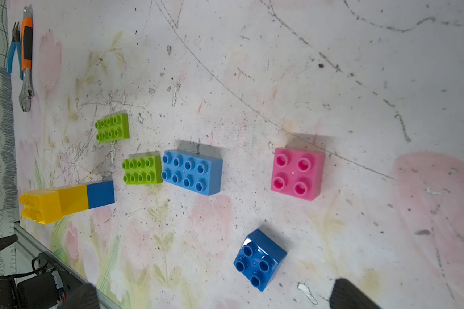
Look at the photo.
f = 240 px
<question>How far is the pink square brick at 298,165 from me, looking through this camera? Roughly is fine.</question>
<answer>0.17 m</answer>
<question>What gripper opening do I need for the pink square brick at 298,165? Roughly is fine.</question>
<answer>0.03 m</answer>
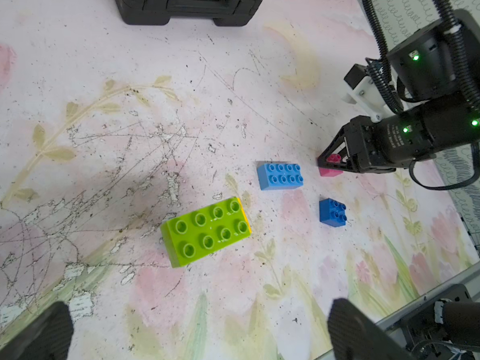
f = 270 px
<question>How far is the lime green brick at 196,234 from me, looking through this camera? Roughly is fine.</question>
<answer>0.20 m</answer>
